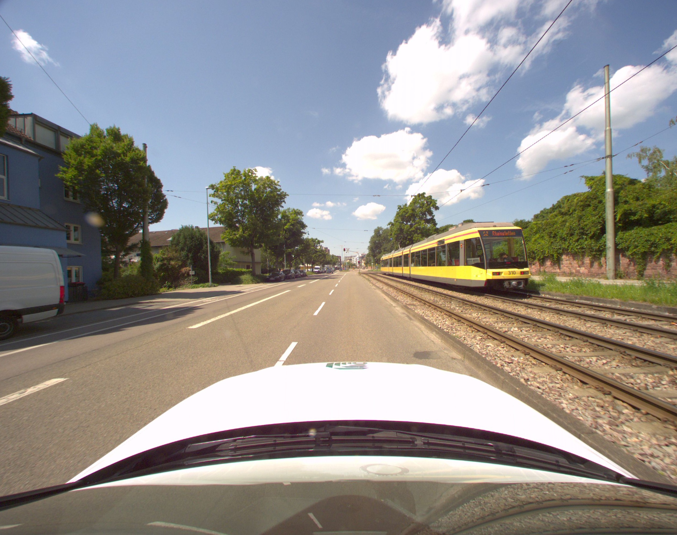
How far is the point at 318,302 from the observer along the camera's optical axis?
11.0m

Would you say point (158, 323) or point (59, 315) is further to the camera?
point (59, 315)

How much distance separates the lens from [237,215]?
116ft

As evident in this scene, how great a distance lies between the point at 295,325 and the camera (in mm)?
6640

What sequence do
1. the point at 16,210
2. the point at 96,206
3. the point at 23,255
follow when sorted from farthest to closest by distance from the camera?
the point at 96,206
the point at 16,210
the point at 23,255

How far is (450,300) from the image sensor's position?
431 inches

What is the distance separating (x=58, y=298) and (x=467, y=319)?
12799 mm

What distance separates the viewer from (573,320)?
20.7 ft

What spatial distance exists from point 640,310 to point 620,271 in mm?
10324

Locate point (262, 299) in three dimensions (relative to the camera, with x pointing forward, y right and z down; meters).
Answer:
(12.87, -4.11, 1.66)

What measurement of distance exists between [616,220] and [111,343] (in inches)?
870

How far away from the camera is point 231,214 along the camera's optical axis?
101ft

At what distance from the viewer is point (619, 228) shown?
1411cm

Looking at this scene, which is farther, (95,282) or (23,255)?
(95,282)

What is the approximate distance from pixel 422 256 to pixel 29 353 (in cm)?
1919

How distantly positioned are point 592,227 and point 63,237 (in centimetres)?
2989

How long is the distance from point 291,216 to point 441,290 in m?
34.0

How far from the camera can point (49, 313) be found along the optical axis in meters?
8.21

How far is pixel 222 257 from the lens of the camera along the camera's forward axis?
35.4 meters

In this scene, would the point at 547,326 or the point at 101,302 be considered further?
the point at 101,302

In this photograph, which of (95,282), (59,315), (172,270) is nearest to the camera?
(59,315)

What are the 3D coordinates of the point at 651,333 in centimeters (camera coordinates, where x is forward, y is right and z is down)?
(498, 607, 131)

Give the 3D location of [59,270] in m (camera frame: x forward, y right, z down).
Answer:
(8.49, -9.52, 0.14)
